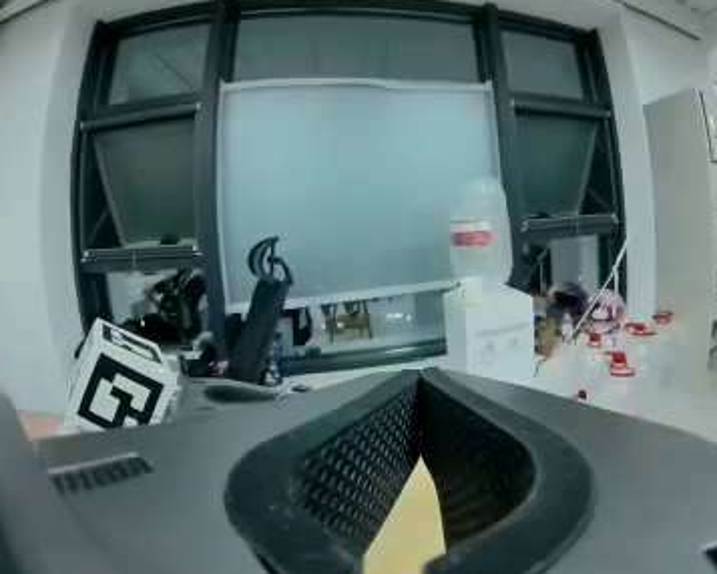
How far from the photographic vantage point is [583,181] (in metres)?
1.652

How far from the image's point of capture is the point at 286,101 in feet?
4.753

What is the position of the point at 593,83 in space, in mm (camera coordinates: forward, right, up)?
(1399, 1625, 1404)

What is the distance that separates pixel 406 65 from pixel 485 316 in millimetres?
1495

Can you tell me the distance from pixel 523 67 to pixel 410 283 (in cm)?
164.5

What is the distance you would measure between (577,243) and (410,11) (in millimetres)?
2019

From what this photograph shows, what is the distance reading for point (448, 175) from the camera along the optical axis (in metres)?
1.559

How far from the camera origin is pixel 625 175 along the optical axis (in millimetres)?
1384

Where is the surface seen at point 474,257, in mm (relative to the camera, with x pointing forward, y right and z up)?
(1084, 435, 101)

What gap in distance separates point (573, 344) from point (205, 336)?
6.681 ft

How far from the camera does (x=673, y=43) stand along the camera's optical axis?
990 millimetres

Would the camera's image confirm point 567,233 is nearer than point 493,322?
No

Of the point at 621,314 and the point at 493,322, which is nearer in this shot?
the point at 493,322

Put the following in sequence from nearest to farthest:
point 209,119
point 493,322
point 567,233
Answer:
point 493,322
point 209,119
point 567,233

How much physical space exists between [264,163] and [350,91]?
1.995 feet

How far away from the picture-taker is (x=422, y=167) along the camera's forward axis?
1547 millimetres

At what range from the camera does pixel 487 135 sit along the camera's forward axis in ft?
4.954

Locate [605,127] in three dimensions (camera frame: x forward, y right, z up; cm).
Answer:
(138.9, 162.0, 101.6)

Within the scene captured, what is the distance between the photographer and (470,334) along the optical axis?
108.8cm

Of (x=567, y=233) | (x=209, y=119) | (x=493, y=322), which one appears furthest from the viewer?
(x=567, y=233)

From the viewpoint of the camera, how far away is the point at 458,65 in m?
1.470

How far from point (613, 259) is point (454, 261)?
55.36 inches
